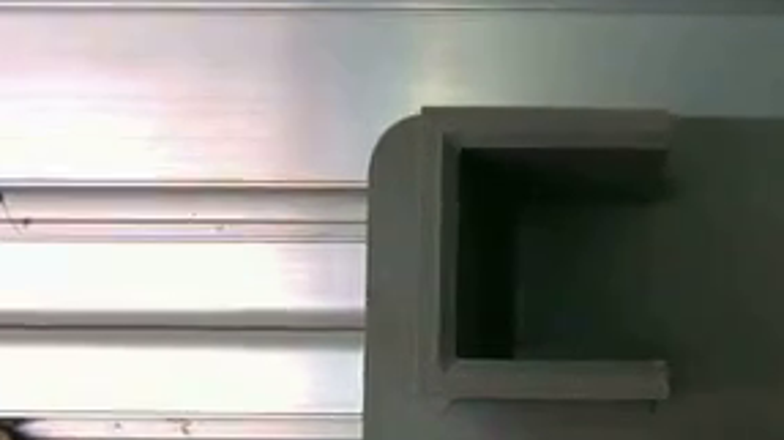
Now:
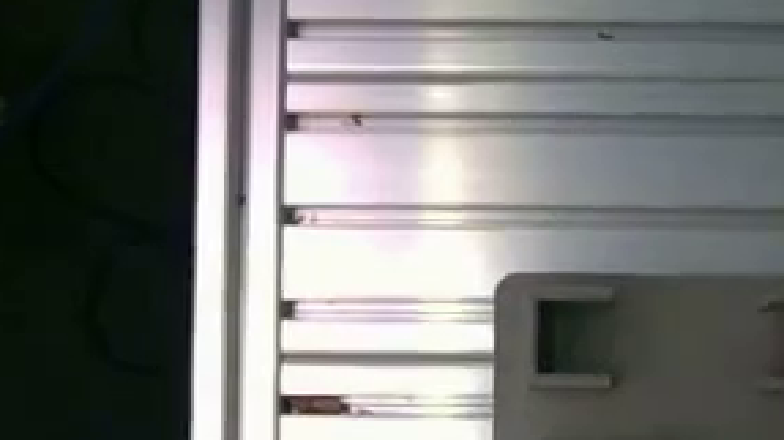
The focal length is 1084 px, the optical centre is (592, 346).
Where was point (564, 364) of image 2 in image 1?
[537, 339]
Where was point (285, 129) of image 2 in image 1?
out of view
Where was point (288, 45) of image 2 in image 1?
out of view
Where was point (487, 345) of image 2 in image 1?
[356, 295]
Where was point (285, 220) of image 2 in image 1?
out of view
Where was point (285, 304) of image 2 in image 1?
out of view
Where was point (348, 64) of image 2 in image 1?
out of view
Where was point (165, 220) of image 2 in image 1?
hidden
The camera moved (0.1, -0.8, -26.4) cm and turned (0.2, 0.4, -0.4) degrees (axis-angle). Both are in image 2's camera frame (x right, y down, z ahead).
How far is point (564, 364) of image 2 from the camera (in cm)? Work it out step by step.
Match in image 1: (537, 339)
Lens distortion: small
Corrected for the turn = (537, 339) rotated by (-0.2, -0.4, 0.4) degrees = (529, 342)
Shift in x = 529 - 564 = -35 px
Pixels from centre = 529 - 592 = -63 px
Depth = (focal length * move right - pixels from centre * move ahead) / shift = (1084 * 0.1 - (-63) * (-26.4)) / (-35) = (108.4 - 1663.2) / (-35) = -1554.8 / (-35) = 44.4 cm
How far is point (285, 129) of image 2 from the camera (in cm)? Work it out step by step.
Match in image 1: out of view, so can't triangulate
Estimated depth: about 45.9 cm
